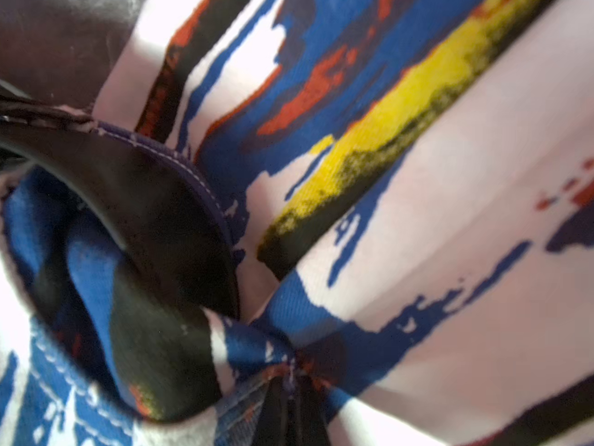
Figure out whether the waistband seen at x=165, y=148 or point x=480, y=288 is nearer the camera. Tell me briefly.
Answer: I'd say point x=480, y=288.
What's the depth of point x=462, y=430 in this frame? Roughly is fine. Tell me briefly.
Answer: About 93 millimeters.
How much farther than point x=483, y=104 is point x=4, y=159 from the camera? Roughly is fine. Tell me briefly.
Answer: About 20 millimeters.
